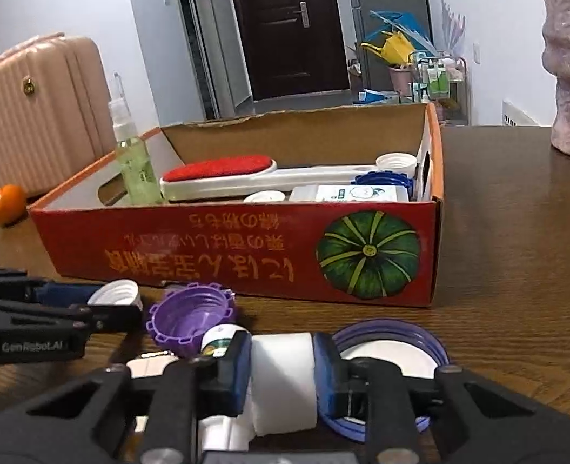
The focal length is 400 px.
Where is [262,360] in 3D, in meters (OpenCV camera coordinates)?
(-0.008, 0.047, 0.141)

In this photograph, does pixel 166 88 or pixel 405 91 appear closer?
pixel 405 91

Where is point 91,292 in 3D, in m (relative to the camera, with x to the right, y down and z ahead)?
(-0.141, 0.043, 0.265)

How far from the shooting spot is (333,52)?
4.274 m

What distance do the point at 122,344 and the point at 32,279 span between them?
0.256 feet

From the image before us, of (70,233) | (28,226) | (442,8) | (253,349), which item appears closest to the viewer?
(253,349)

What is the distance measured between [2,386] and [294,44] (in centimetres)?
468.4

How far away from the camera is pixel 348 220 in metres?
0.207

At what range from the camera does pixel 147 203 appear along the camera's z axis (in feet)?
1.273

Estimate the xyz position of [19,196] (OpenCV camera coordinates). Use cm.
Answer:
(-39.1, -5.6, 49.6)

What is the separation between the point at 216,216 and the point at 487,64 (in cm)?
155.2

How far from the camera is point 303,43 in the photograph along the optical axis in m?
4.275

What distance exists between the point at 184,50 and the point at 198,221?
338.9 centimetres

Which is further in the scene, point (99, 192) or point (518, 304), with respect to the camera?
point (99, 192)

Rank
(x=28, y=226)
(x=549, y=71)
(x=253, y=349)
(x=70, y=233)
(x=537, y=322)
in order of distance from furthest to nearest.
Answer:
(x=28, y=226) > (x=549, y=71) > (x=70, y=233) > (x=537, y=322) > (x=253, y=349)

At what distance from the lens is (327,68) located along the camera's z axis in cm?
438.9

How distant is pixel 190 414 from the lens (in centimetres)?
7.0

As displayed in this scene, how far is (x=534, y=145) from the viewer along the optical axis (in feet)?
1.384

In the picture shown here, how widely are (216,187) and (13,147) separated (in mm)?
375

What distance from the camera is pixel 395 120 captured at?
1.260 ft

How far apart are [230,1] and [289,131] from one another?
4.550 metres

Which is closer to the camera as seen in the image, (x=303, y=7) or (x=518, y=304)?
(x=518, y=304)

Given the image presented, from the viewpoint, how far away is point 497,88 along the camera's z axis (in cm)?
128.7
